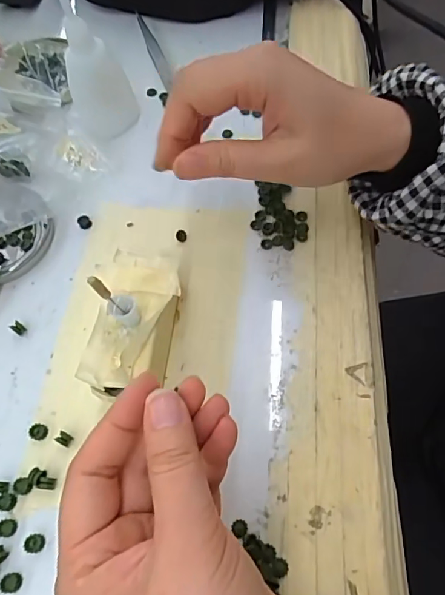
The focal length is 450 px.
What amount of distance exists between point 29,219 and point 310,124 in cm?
21.2

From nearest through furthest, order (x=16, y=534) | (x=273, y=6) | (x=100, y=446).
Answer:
(x=100, y=446) → (x=16, y=534) → (x=273, y=6)

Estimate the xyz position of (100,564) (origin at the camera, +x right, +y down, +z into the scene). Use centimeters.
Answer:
(-4.2, 9.4, 16.4)

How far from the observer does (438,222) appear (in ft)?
0.91

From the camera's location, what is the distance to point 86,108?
35.4cm

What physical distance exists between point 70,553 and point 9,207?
245 millimetres

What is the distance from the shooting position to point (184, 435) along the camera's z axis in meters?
0.18

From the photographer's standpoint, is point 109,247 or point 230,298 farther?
point 109,247

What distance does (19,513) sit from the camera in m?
0.25

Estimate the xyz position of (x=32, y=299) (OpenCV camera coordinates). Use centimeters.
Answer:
(-12.2, 0.2, 31.0)

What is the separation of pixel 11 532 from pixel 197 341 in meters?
0.14

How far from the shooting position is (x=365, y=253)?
0.974ft

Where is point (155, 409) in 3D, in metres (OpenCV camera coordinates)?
(-0.025, 0.044, 0.180)

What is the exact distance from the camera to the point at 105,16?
0.45 metres

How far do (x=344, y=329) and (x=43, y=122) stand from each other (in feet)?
0.92

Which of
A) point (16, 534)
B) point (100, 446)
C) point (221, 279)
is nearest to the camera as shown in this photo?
point (100, 446)

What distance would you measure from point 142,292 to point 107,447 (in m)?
0.10

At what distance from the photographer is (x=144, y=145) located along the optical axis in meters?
0.39

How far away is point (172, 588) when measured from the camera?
0.471ft

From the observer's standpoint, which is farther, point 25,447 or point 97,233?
point 97,233

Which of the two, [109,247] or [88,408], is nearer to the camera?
[88,408]

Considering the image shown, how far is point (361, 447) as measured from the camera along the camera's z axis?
239 mm

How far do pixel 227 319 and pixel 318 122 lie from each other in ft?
0.42
